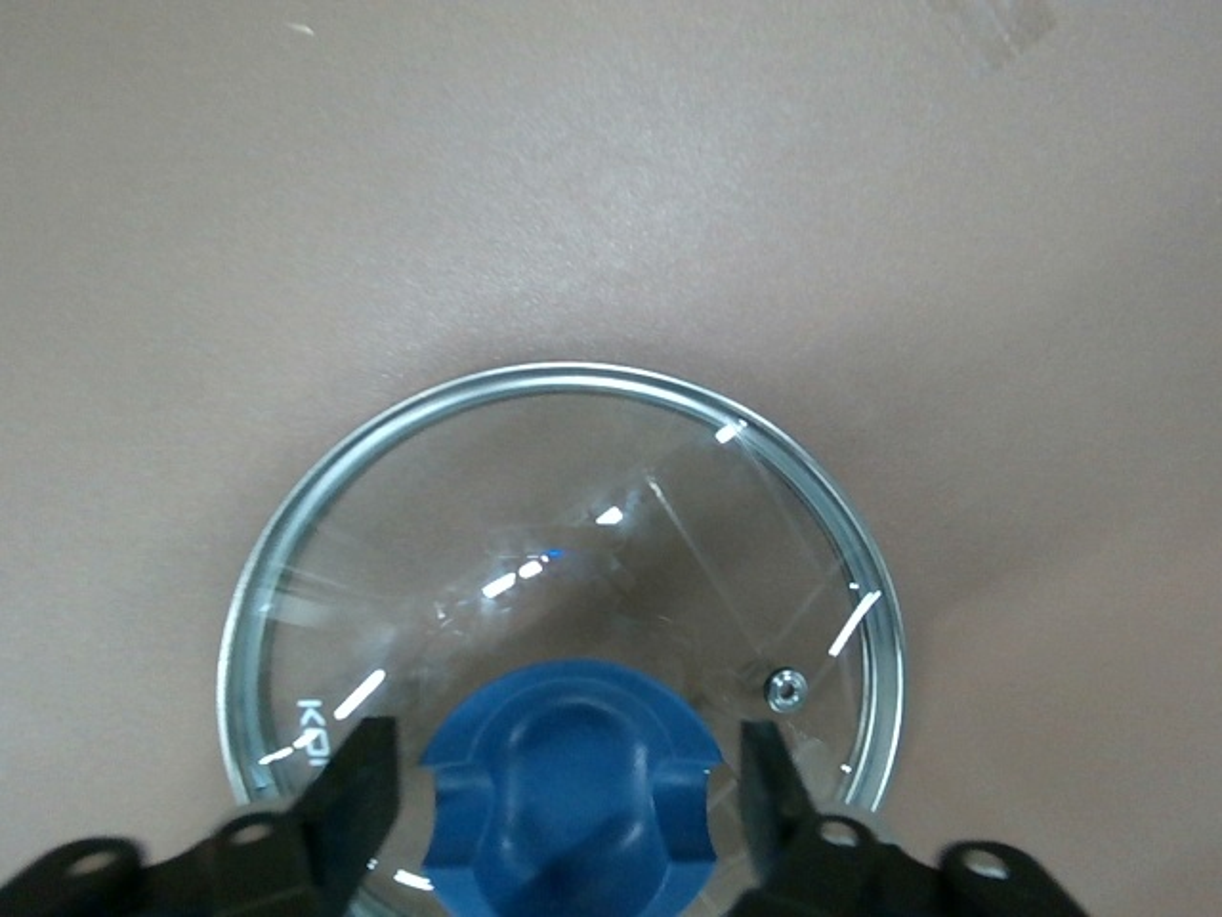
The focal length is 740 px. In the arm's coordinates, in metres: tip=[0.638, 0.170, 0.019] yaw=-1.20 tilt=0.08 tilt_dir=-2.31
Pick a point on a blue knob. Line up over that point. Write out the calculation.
Blue knob: pixel (562, 793)
Where the gripper would land: (570, 746)
Offset right in the picture: about -0.001 m
Offset up in the picture: about -0.002 m
Picture right, in the arm's axes = (cos(yaw), sin(yaw)) = (cos(-1.20), sin(-1.20)) = (0.362, -0.932)
Picture up, in the arm's axes = (-sin(yaw), cos(yaw)) = (0.932, 0.362)
Move = offset right * picture right + offset up * picture up = -0.001 * (0.362, -0.932) + (-0.002) * (0.932, 0.362) = (-0.002, 0.000) m
Goal = tip + move = (0.638, 0.170) + (-0.002, 0.000) = (0.636, 0.170) m
Distance to move = sqrt((-0.002)^2 + 0.000^2) = 0.002 m
Lined up before moving (within 0.02 m)? 0.002 < 0.02, so yes
